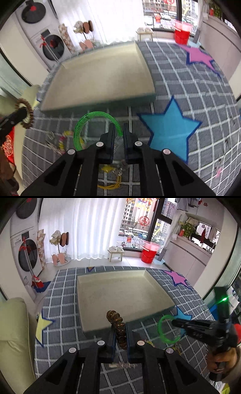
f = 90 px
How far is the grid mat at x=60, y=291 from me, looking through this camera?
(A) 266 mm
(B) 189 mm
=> A
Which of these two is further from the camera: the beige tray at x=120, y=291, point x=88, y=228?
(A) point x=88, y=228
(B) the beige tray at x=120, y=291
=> A
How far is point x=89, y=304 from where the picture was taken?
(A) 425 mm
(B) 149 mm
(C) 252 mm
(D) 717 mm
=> C
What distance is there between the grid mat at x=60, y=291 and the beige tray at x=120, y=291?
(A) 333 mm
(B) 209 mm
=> B
